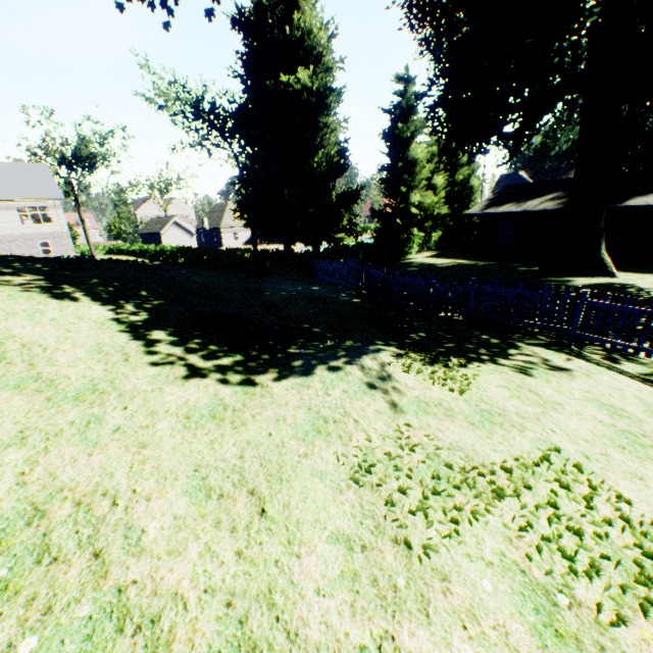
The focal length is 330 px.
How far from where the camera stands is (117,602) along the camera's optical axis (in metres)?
2.26

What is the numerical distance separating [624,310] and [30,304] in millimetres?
12452

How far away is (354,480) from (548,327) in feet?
23.6

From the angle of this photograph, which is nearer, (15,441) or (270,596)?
(270,596)

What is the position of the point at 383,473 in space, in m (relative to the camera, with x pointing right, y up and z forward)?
(0.61, -1.59, 3.53)

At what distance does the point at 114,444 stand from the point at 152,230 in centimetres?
5785

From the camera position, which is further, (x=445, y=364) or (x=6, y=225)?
(x=6, y=225)

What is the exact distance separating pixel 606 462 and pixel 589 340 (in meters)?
4.72

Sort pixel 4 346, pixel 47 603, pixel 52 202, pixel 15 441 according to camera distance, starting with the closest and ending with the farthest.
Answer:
1. pixel 47 603
2. pixel 15 441
3. pixel 4 346
4. pixel 52 202

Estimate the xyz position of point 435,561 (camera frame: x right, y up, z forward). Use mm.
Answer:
(883, -1912, 2654)

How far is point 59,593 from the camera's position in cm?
227

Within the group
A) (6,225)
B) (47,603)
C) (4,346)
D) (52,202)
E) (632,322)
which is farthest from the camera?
(52,202)

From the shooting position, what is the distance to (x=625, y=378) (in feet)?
21.1

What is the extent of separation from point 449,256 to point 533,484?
1124 inches

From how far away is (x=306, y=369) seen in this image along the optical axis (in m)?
5.62

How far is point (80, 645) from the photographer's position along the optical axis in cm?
203

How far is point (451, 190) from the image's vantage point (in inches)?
1548

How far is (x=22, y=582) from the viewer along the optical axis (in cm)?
232

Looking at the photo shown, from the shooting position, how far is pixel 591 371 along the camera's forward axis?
644cm

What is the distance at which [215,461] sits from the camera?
3.54 metres

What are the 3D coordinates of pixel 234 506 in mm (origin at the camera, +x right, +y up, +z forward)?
(-858, -1673, 3033)

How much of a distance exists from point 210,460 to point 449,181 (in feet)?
142

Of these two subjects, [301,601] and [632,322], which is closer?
[301,601]
